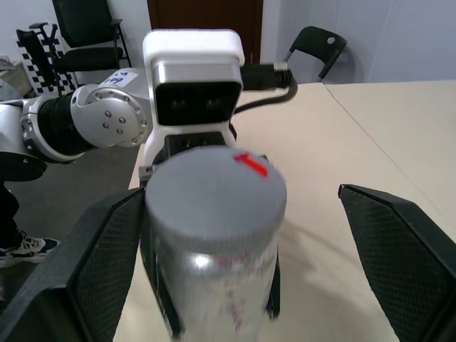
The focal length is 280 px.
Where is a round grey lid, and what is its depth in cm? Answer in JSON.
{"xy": [216, 199], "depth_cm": 8.9}
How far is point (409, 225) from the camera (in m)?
0.067
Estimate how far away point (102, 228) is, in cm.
6.7
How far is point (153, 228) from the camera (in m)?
0.090
